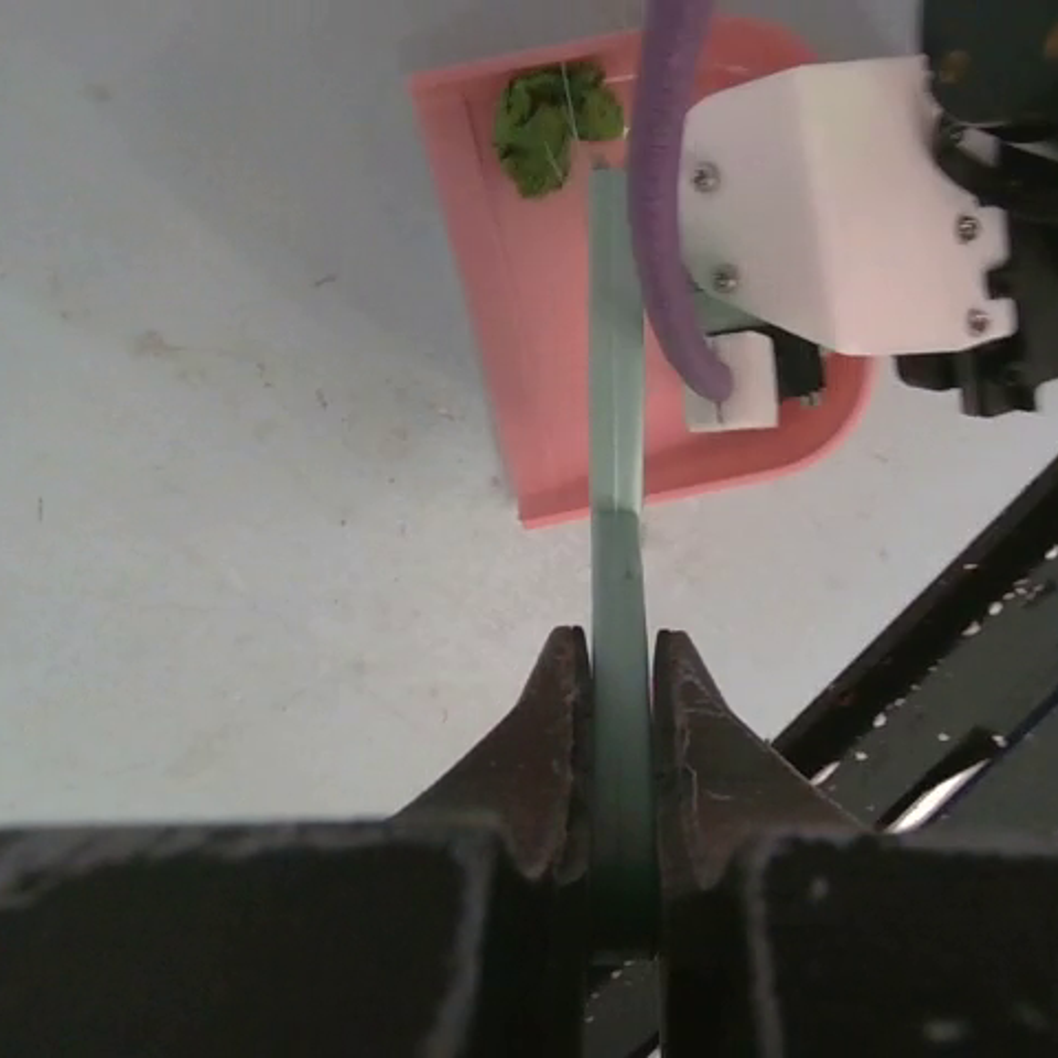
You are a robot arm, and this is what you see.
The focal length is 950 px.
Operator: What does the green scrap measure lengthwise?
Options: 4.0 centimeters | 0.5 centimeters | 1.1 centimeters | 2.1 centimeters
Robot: 4.0 centimeters
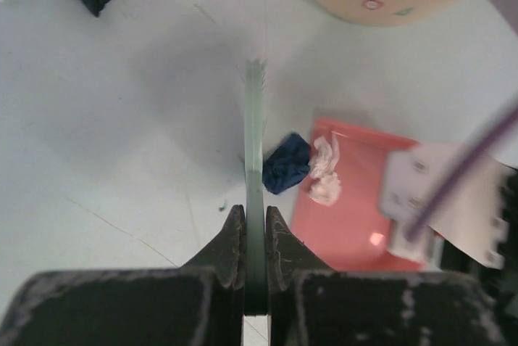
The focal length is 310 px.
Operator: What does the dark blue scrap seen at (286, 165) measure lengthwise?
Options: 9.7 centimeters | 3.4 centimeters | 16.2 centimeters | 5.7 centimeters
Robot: 5.7 centimeters
